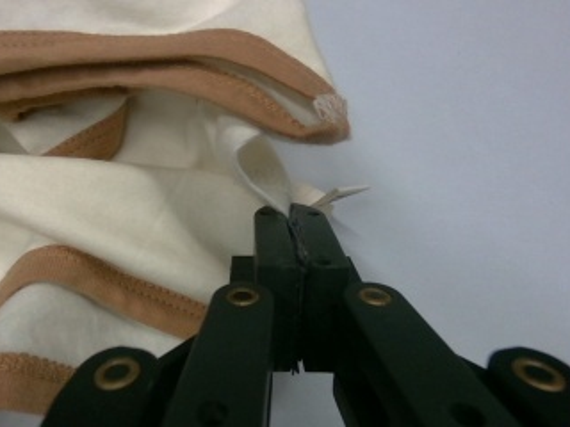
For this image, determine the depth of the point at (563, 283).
14.1 centimetres
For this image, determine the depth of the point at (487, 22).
18.6 centimetres
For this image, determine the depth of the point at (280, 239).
9.0 centimetres
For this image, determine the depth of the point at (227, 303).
7.1 centimetres
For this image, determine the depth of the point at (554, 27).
19.2 centimetres
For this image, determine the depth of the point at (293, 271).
7.9 centimetres
